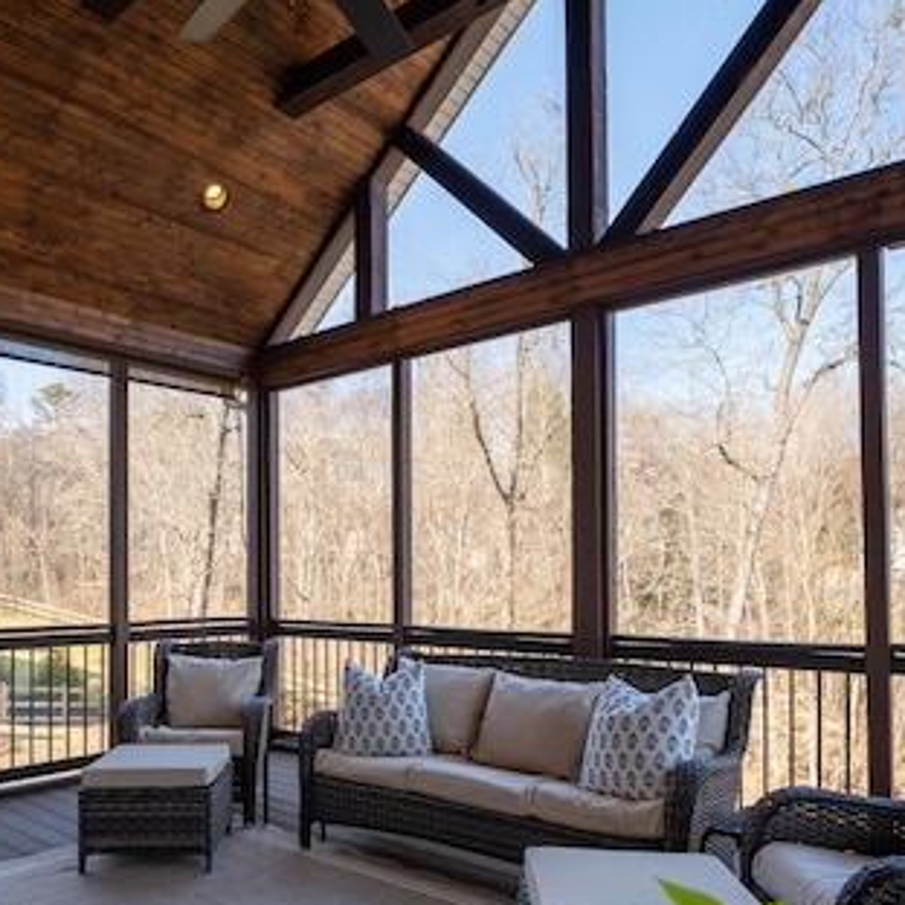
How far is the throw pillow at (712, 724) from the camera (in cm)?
350.8
